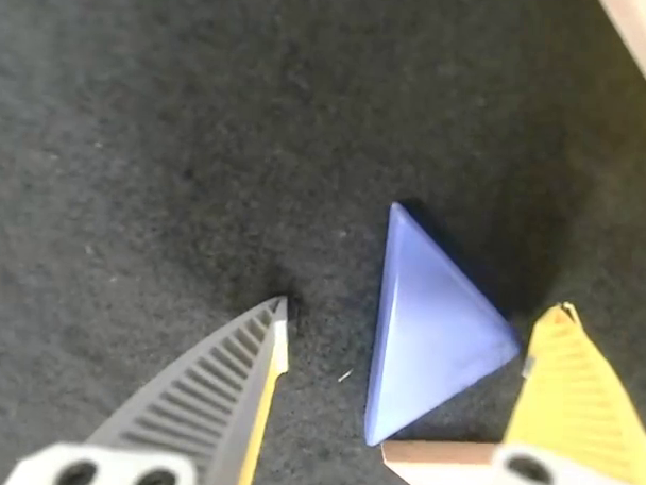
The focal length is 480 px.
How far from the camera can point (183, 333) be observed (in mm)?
122

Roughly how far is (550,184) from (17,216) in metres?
0.119

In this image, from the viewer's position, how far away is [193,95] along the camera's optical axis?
3.79 inches

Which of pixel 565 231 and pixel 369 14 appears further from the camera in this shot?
pixel 565 231

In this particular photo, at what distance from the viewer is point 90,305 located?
0.117 metres

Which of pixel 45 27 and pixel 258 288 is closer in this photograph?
pixel 45 27

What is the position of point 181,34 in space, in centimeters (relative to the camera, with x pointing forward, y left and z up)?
(9.1, 2.7, 4.0)

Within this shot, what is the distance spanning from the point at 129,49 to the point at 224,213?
0.038 m

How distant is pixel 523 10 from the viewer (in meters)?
0.093

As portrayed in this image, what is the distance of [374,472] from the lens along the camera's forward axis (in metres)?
0.148

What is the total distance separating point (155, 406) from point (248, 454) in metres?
0.019

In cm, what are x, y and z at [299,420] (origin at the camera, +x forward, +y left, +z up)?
(13.8, 0.7, -5.0)

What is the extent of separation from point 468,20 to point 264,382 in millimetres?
83

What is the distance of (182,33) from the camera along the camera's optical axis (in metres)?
0.091

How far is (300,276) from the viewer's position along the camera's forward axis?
4.59 inches

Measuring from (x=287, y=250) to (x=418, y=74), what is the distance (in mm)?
48

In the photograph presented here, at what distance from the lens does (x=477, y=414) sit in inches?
5.48

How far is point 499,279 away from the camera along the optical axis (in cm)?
12.0

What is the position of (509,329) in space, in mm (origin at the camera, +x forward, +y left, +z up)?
(123, -47, -22)

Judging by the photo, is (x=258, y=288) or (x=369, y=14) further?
(x=258, y=288)

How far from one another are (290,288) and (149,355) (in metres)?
0.041
